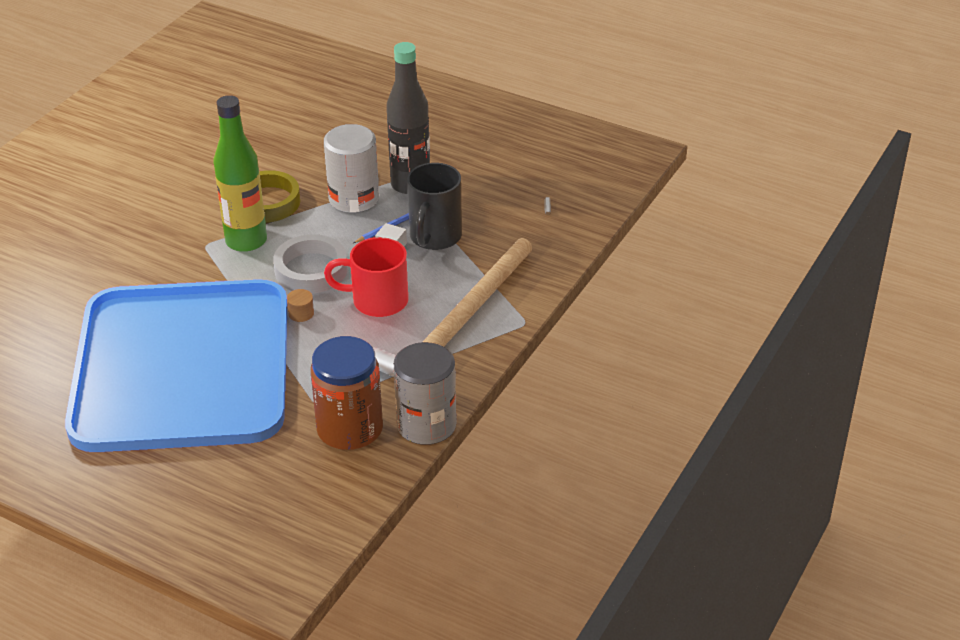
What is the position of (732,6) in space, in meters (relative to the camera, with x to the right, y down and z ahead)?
(0.660, -0.819, 4.077)

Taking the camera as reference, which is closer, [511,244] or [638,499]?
[511,244]

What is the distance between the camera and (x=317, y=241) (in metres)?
2.183

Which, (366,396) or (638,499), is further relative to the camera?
(638,499)

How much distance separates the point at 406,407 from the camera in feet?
6.160

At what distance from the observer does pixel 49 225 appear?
88.67 inches

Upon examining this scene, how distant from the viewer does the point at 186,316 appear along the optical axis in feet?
6.867

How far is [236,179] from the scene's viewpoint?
2120mm

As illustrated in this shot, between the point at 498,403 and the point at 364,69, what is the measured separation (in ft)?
2.406

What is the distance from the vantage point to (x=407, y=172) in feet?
7.467

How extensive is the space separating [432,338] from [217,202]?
0.464 m

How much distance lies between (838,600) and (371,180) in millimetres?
1071

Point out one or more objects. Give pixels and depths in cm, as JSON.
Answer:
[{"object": "mug", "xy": [434, 205], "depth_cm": 215.1}, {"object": "bottle", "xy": [406, 119], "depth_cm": 221.5}]

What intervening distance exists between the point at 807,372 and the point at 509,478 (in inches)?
33.86

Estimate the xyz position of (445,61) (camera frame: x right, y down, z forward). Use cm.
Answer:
(-8.6, -64.3, 388.4)

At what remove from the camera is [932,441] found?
9.453 ft

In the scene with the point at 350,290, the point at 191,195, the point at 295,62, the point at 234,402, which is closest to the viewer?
the point at 234,402

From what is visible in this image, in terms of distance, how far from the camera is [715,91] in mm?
3773
